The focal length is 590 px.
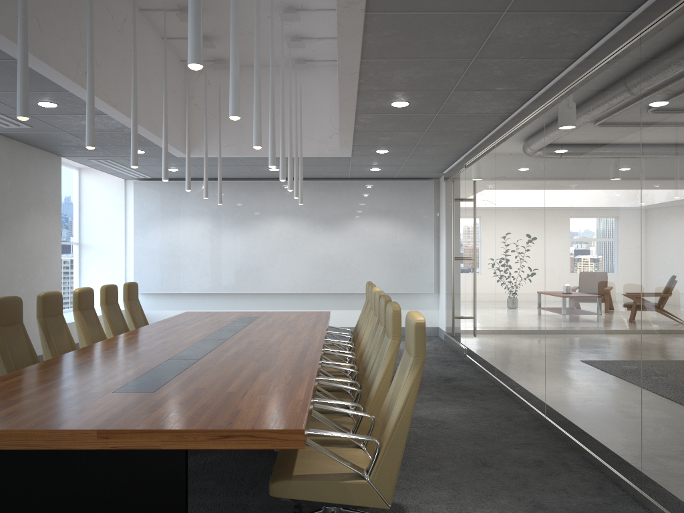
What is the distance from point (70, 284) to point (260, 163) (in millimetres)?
5272

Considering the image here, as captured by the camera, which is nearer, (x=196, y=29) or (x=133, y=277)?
(x=196, y=29)

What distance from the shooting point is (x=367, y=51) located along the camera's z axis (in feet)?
16.4

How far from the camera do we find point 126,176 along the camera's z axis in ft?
41.8

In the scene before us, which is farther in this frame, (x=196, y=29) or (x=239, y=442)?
(x=239, y=442)

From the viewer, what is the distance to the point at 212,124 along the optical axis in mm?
10022

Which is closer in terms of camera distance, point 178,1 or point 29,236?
point 178,1

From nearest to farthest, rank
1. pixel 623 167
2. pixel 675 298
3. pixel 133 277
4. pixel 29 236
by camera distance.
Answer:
pixel 675 298 → pixel 623 167 → pixel 29 236 → pixel 133 277

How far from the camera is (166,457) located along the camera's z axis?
3164mm

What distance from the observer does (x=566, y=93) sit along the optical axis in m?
5.61

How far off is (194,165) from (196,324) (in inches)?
179

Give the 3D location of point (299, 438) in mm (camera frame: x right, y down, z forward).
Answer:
(-213, 912, 2969)

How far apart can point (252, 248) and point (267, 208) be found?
0.94 m

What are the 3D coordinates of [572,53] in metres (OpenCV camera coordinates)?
(1.98, -1.74, 5.08)

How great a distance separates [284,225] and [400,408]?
9.73 m

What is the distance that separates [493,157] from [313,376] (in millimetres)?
5193

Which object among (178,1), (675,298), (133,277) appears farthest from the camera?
(133,277)

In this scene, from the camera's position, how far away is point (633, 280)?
4329mm

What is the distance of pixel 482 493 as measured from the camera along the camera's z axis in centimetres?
441

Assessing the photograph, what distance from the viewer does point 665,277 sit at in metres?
3.90

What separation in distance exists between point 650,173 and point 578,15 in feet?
4.11

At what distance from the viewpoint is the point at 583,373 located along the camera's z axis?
17.2 feet

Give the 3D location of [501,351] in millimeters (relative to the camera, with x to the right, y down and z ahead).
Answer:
(2132, 1260, 7894)
